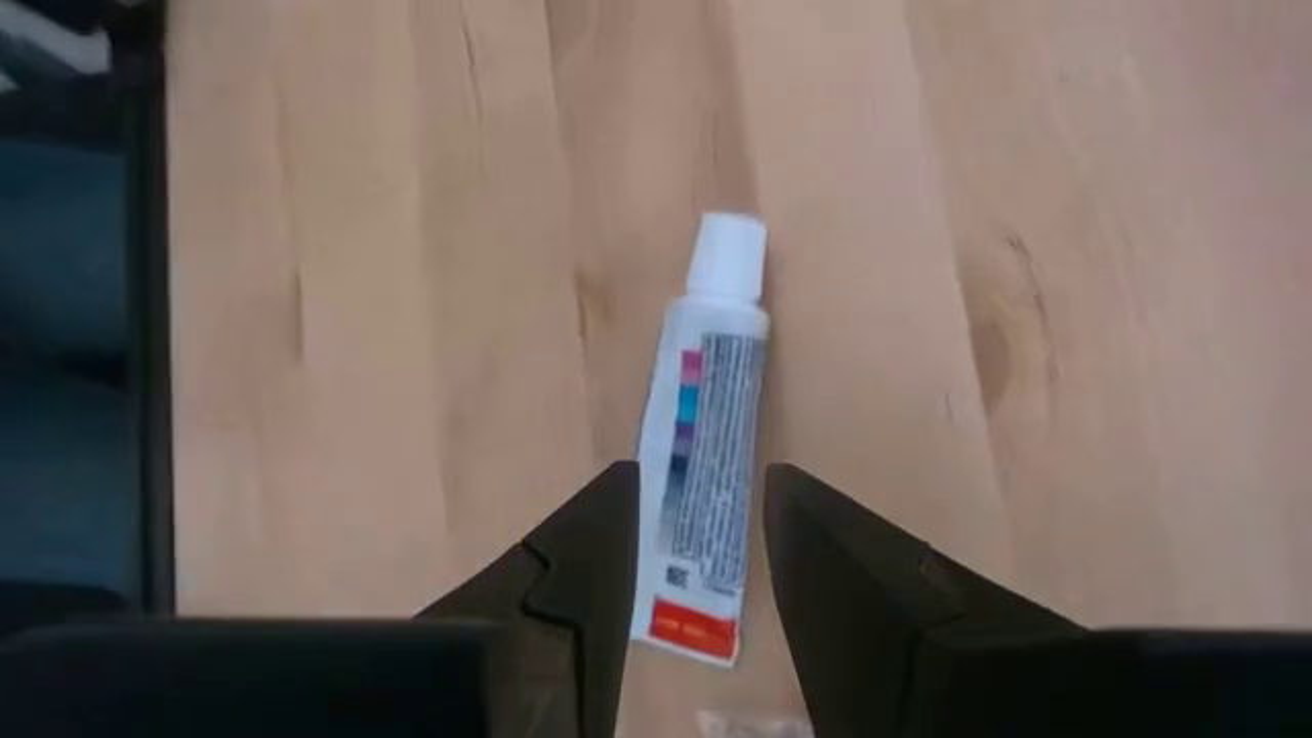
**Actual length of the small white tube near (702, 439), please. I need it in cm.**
10.1 cm

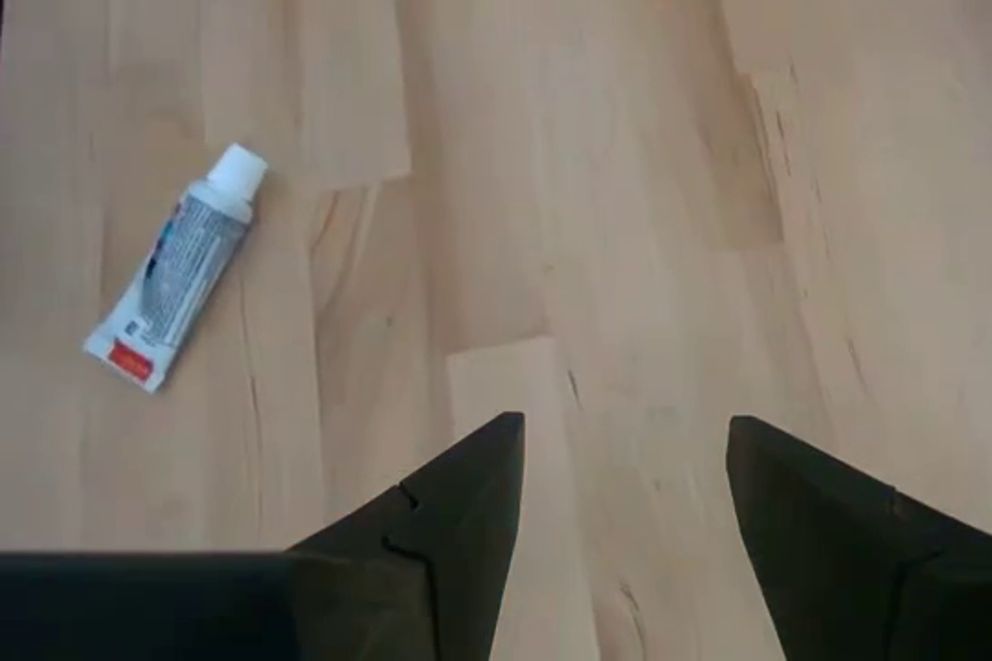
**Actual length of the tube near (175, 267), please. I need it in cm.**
10.1 cm

